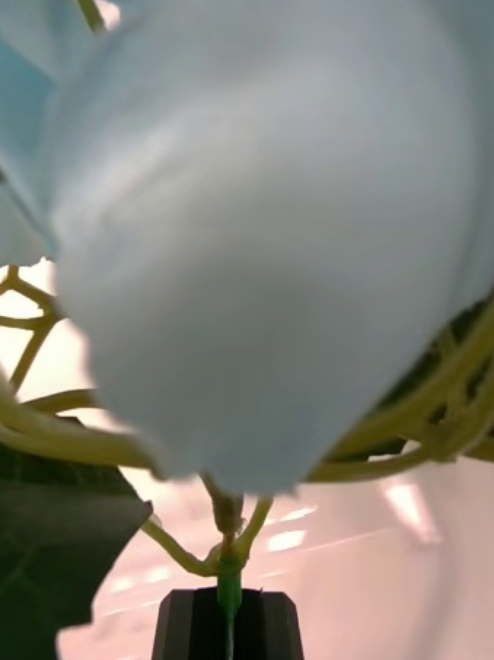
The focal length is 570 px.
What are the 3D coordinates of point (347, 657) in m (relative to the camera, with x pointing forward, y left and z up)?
(0.320, -0.056, -0.183)

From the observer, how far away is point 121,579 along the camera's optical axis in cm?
33.1

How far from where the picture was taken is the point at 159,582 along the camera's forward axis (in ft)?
1.062

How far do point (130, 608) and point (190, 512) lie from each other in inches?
2.66

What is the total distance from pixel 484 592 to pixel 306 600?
9.3 centimetres

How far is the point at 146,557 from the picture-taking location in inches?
12.88

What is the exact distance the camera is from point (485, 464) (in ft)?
0.911

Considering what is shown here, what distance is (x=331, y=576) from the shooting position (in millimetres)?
312

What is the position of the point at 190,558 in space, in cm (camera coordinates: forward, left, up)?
(32.2, 3.2, -12.9)

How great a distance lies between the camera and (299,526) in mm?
310

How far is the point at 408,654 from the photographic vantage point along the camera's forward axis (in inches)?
12.21

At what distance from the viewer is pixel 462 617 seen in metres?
0.298

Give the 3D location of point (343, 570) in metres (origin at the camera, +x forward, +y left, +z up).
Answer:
(0.309, -0.052, -0.129)

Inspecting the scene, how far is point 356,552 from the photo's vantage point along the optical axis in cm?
30.5
